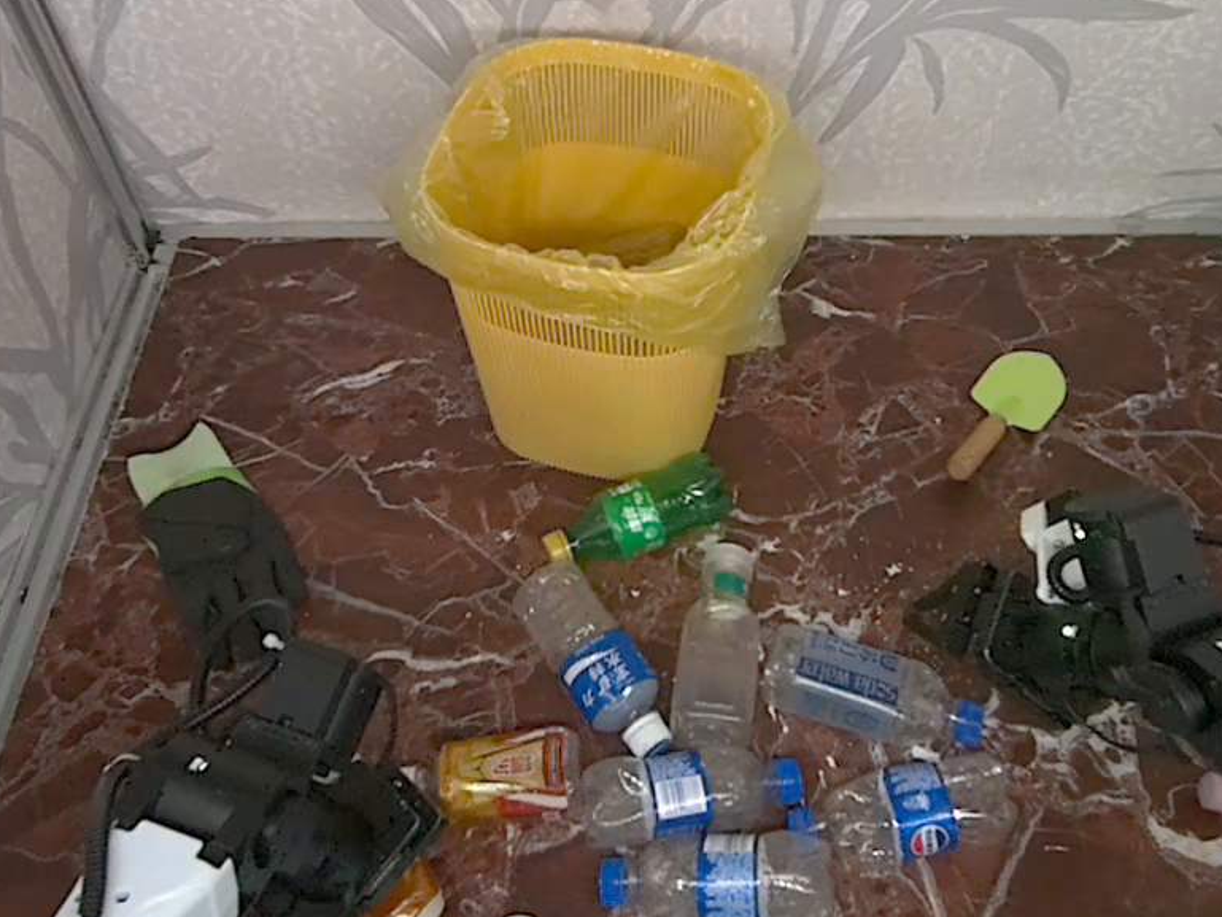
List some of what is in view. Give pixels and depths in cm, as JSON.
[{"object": "green trowel wooden handle", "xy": [1027, 388], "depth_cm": 110.7}, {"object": "green plastic soda bottle", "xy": [688, 496], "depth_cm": 97.3}]
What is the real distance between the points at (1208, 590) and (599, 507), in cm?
47.9
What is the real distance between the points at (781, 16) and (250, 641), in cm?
72.0
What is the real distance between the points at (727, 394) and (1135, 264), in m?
0.469
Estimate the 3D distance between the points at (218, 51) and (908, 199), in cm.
71.7
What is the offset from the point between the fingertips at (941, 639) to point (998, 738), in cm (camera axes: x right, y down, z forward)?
5.3, 8.5, 3.6
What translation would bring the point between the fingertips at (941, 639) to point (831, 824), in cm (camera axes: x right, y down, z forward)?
-8.5, 12.4, -2.6
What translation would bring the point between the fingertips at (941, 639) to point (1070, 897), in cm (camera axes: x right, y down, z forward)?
8.3, 17.3, -3.3
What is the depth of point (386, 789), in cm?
74.2
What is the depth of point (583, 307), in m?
0.821
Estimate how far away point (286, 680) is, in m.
0.667
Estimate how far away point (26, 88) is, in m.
1.081
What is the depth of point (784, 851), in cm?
82.5
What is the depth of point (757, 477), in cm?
105.6
